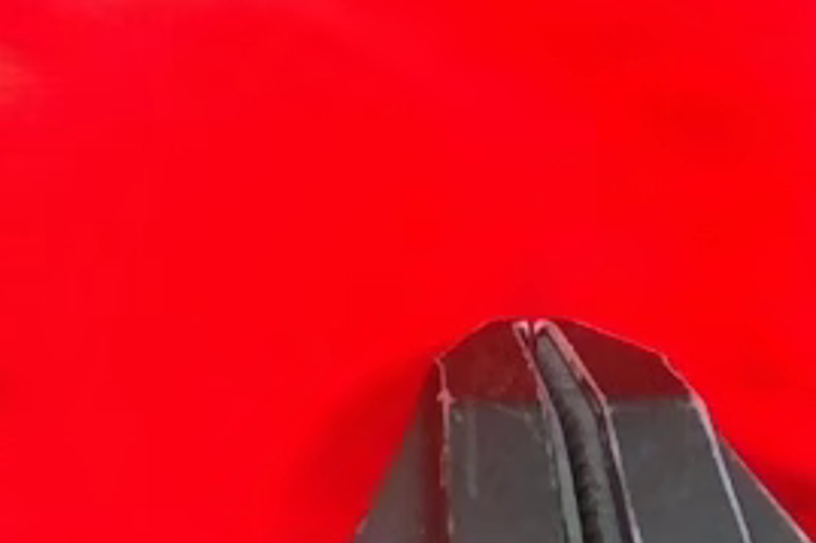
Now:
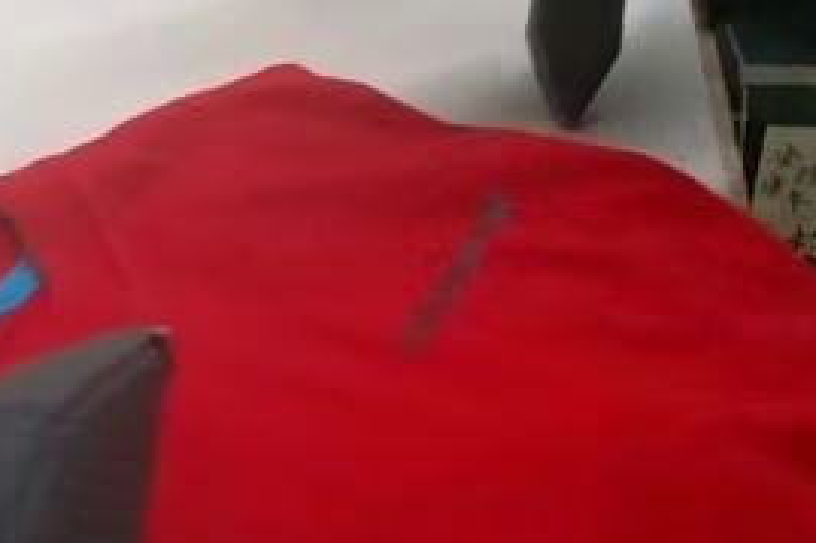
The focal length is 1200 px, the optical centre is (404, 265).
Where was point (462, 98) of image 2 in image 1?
out of view
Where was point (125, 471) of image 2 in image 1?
on the gripper
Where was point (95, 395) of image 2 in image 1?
on the gripper
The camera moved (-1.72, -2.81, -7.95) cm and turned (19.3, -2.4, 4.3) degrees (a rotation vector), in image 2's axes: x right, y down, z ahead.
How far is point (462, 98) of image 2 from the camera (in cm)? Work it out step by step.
Match in image 1: out of view, so can't triangulate
Depth ≈ 37.2 cm
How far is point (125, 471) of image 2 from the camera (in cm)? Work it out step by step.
Match in image 1: it moves with the camera, so can't triangulate
Depth ≈ 8.7 cm
